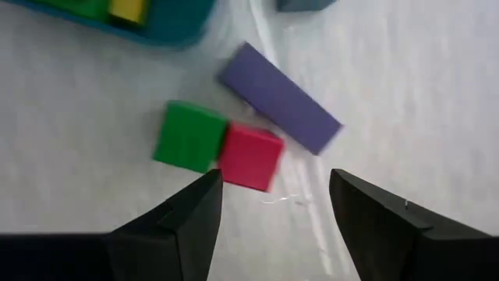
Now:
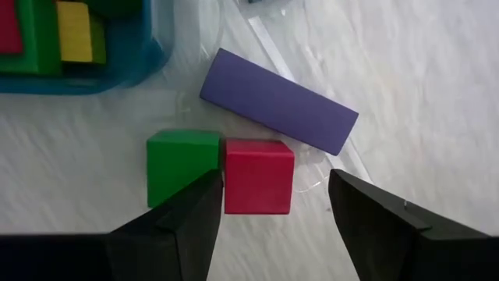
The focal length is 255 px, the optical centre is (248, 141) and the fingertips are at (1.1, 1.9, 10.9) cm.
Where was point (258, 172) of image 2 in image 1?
[252, 151]
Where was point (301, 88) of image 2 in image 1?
[302, 93]
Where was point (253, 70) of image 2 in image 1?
[268, 68]
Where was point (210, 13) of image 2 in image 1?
[244, 12]
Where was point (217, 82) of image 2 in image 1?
[239, 70]
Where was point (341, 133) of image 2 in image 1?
[323, 137]
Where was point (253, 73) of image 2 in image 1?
[268, 70]
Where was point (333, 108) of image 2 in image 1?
[322, 116]
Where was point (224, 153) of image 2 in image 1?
[228, 129]
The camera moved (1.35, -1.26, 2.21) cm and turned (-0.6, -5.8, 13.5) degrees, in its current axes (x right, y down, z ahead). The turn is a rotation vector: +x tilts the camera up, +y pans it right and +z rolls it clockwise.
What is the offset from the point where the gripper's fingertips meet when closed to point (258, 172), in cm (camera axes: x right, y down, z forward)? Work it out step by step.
In image 1: (252, 151)
Lens distortion: small
With the camera's turn undone = (252, 151) rotated by (0.6, 5.8, -13.5) degrees = (280, 144)
Disparity in y = 144 - 172 = -28 px
Pixels from centre = 144 - 141 = 3 px
Depth = (focal length × move down - pixels from centre × move ahead) / disparity = (255 × (-1.26) - 3 × 2.21) / (-28) = (-321.3 - 6.63) / (-28) = -327.93 / (-28) = 11.7 cm
Right of the camera = (x - centre x) × depth / focal length = (258 - 248) × 11.7 / 255 = 0.5 cm
Down from the camera = (y - centre y) × depth / focal length = (172 - 141) × 11.7 / 255 = 1.4 cm
Offset = (right, down, depth) - fingertips = (0.5, 1.4, 11.7) - (1.1, 1.9, 10.9) = (-0.6, -0.5, 0.8) cm
If I closed now, would that point be between the fingertips? maybe
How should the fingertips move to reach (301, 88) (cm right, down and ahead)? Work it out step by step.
In image 1: (302, 93)
Lens distortion: small
With the camera's turn undone = (302, 93) rotated by (0.6, 5.8, -13.5) degrees = (316, 74)
Disparity in x = 316 - 301 = 15 px
Pixels from centre = 316 - 248 = 68 px
Depth = (focal length × move right - pixels from centre × move ahead) / disparity = (255 × 1.35 - 68 × 2.21) / 15 = (344.25 - 150.28) / 15 = 193.97 / 15 = 12.9 cm
Right of the camera = (x - centre x) × depth / focal length = (301 - 248) × 12.9 / 255 = 2.7 cm
Down from the camera = (y - centre y) × depth / focal length = (88 - 141) × 12.9 / 255 = -2.7 cm
Offset = (right, down, depth) - fingertips = (2.7, -2.7, 12.9) - (1.1, 1.9, 10.9) = (1.6, -4.6, 2.0) cm
If I closed now, would that point be between the fingertips? no
